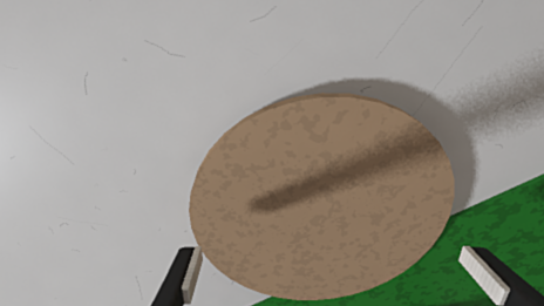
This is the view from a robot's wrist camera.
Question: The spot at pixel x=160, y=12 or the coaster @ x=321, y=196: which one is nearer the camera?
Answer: The spot at pixel x=160, y=12

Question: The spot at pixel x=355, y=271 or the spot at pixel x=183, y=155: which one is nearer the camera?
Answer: The spot at pixel x=183, y=155

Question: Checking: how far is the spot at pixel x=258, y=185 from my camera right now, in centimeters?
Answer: 11.2 centimeters

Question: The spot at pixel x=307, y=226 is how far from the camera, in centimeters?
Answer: 12.3 centimeters

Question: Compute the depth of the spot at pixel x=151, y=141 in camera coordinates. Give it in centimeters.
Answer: 10.9 centimeters

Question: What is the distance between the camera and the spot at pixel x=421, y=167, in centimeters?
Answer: 11.0 centimeters

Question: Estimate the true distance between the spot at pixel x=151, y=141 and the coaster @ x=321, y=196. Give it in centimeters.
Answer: 6.6 centimeters

